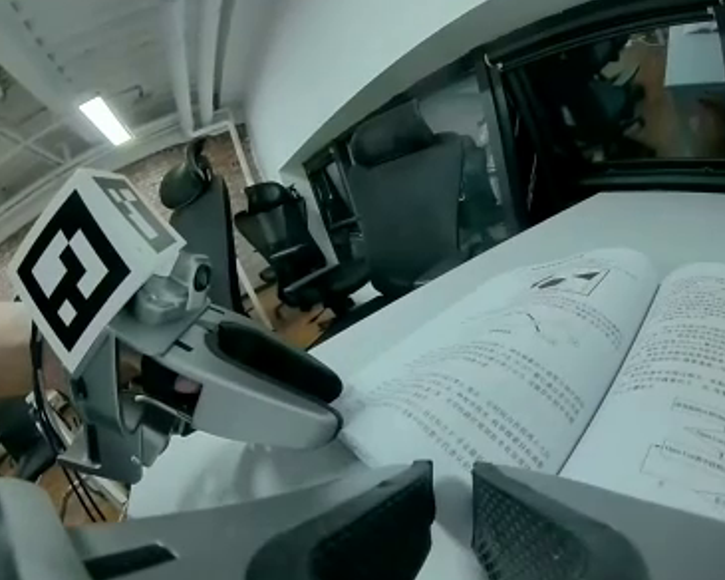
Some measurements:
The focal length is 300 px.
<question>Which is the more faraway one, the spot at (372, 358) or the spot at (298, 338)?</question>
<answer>The spot at (298, 338).</answer>
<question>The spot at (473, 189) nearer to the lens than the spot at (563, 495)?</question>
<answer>No.</answer>
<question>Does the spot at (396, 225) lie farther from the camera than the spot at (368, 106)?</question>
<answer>No.</answer>
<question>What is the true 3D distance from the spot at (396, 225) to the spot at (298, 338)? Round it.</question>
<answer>153 centimeters.</answer>
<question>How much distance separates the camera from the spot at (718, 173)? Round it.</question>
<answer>68 centimeters.</answer>
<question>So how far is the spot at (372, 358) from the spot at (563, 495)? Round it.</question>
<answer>22 centimeters.</answer>
